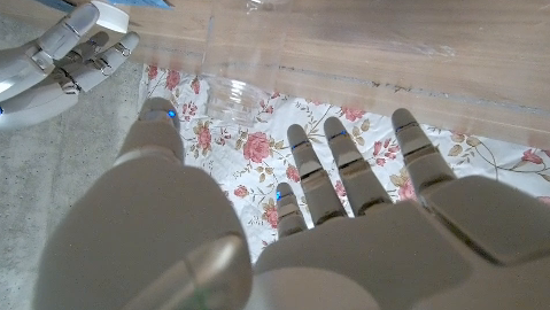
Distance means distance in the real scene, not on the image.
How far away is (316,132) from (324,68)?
32.8 centimetres

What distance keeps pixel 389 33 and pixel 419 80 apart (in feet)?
0.340

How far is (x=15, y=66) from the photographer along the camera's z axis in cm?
23.9

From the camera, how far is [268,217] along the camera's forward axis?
2.264ft

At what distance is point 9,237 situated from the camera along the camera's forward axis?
2.469 feet

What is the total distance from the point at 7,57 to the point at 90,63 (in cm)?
9.5

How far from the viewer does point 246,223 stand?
721mm

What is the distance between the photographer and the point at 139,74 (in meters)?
0.954

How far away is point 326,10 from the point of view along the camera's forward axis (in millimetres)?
163

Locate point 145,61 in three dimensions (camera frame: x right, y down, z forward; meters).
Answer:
(-0.383, -0.254, 0.772)

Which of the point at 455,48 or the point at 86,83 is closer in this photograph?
the point at 455,48

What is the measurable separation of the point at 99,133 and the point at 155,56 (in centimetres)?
45.4

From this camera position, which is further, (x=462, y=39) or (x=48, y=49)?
(x=48, y=49)

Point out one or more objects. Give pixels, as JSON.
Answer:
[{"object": "clear bottle", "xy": [243, 32]}]

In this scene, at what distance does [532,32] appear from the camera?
12.5cm

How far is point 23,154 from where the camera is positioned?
0.731 m

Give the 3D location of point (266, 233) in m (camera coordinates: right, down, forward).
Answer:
(-0.021, 0.198, 0.692)

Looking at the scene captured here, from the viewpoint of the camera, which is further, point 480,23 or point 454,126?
point 454,126
